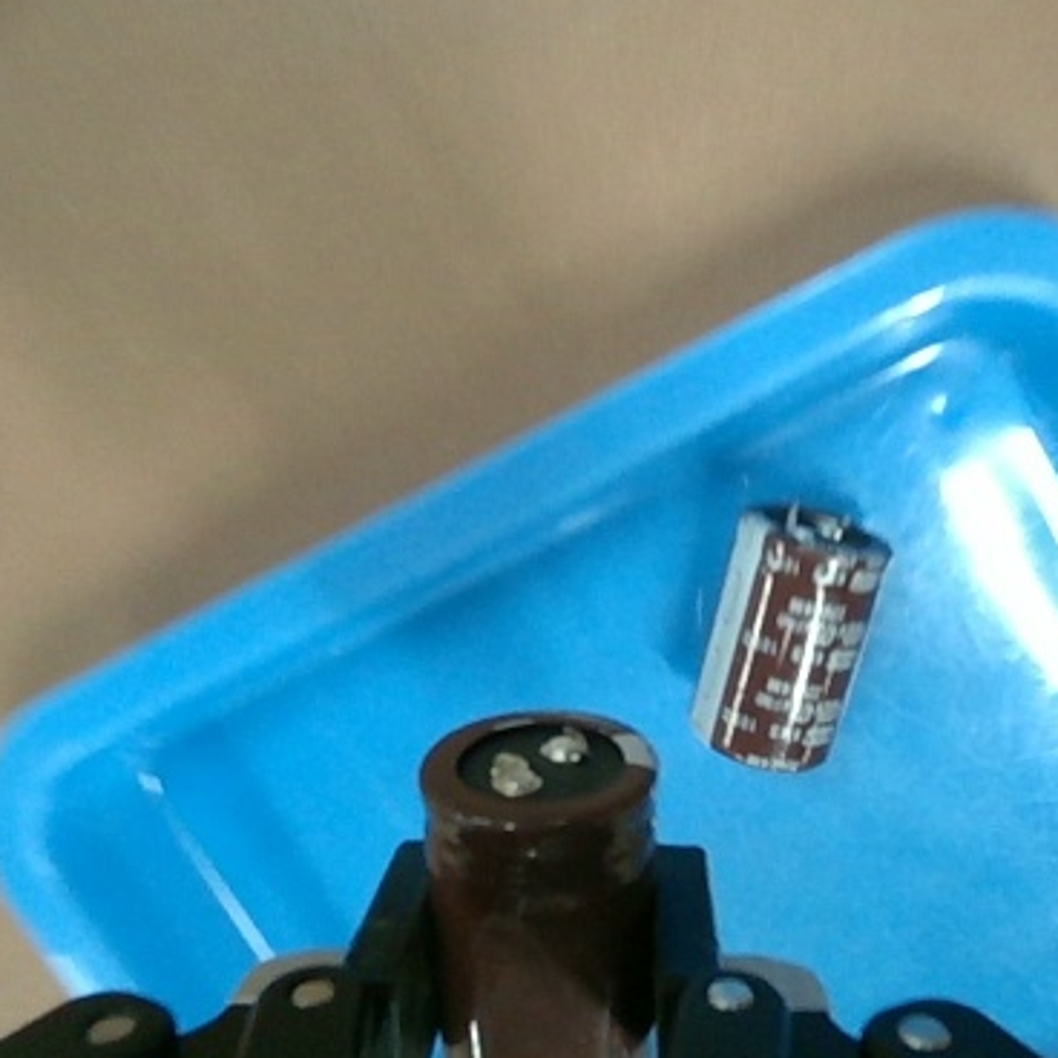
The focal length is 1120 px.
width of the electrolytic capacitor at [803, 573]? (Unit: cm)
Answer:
2.7 centimeters
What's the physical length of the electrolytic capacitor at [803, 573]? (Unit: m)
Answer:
0.051 meters
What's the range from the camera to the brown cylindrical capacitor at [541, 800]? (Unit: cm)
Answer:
13.3 centimeters
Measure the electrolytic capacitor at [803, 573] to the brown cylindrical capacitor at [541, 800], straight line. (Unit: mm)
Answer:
86 millimeters
